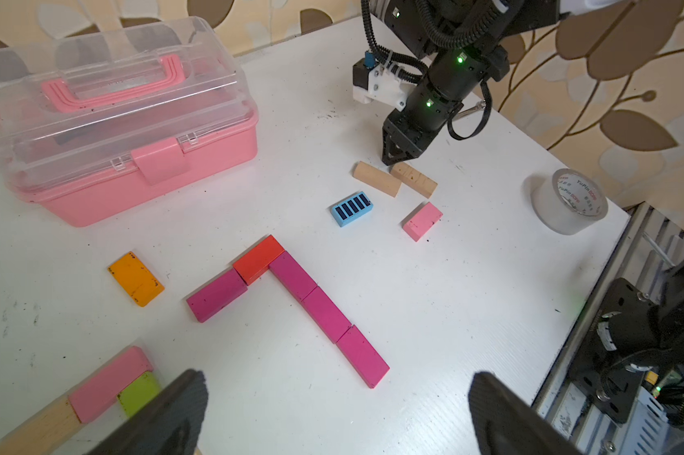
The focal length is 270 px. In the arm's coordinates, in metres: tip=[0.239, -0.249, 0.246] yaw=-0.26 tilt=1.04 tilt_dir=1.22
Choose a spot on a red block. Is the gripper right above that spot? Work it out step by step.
Red block: at (259, 260)
Going straight down, the gripper lands at: (304, 402)
Gap right in the image ≈ -0.066 m
Gap up in the image ≈ 0.141 m
Image right, in the arm's axes = (cos(yaw), sin(yaw)) = (cos(-0.26), sin(-0.26)) = (0.966, -0.257)
Image up, in the arm's axes = (-sin(yaw), cos(yaw)) = (0.257, 0.966)
Move = gap right × image right + gap up × image up = -0.066 × (0.966, -0.257) + 0.141 × (0.257, 0.966) = (-0.028, 0.153) m
Target = tip + move = (0.239, -0.249) + (-0.028, 0.153) = (0.211, -0.096) m
Length of the move = √((-0.028)² + 0.153²) = 0.156 m
Lined up (within 0.02 m)? 0.156 ≥ 0.02, so no
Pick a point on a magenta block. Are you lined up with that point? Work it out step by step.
Magenta block: at (217, 296)
Going straight down, the gripper lands at: (304, 402)
Gap right in the image ≈ -0.106 m
Gap up in the image ≈ 0.097 m
Image right, in the arm's axes = (cos(yaw), sin(yaw)) = (cos(-0.26), sin(-0.26)) = (0.966, -0.257)
Image up, in the arm's axes = (-sin(yaw), cos(yaw)) = (0.257, 0.966)
Move = gap right × image right + gap up × image up = -0.106 × (0.966, -0.257) + 0.097 × (0.257, 0.966) = (-0.077, 0.121) m
Target = tip + move = (0.239, -0.249) + (-0.077, 0.121) = (0.162, -0.128) m
Length of the move = √((-0.077)² + 0.121²) = 0.143 m
Lined up (within 0.02 m)? 0.143 ≥ 0.02, so no
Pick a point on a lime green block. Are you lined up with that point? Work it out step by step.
Lime green block: at (139, 392)
Going straight down, the gripper lands at: (304, 402)
Gap right in the image ≈ -0.157 m
Gap up in the image ≈ 0.007 m
Image right, in the arm's axes = (cos(yaw), sin(yaw)) = (cos(-0.26), sin(-0.26)) = (0.966, -0.257)
Image up, in the arm's axes = (-sin(yaw), cos(yaw)) = (0.257, 0.966)
Move = gap right × image right + gap up × image up = -0.157 × (0.966, -0.257) + 0.007 × (0.257, 0.966) = (-0.150, 0.047) m
Target = tip + move = (0.239, -0.249) + (-0.150, 0.047) = (0.089, -0.202) m
Length of the move = √((-0.150)² + 0.047²) = 0.157 m
Lined up (within 0.02 m)? 0.157 ≥ 0.02, so no
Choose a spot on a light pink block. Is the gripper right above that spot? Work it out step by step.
Light pink block: at (109, 384)
Going straight down, the gripper lands at: (304, 402)
Gap right in the image ≈ -0.186 m
Gap up in the image ≈ 0.013 m
Image right, in the arm's axes = (cos(yaw), sin(yaw)) = (cos(-0.26), sin(-0.26)) = (0.966, -0.257)
Image up, in the arm's axes = (-sin(yaw), cos(yaw)) = (0.257, 0.966)
Move = gap right × image right + gap up × image up = -0.186 × (0.966, -0.257) + 0.013 × (0.257, 0.966) = (-0.176, 0.060) m
Target = tip + move = (0.239, -0.249) + (-0.176, 0.060) = (0.063, -0.189) m
Length of the move = √((-0.176)² + 0.060²) = 0.186 m
Lined up (within 0.02 m)? 0.186 ≥ 0.02, so no
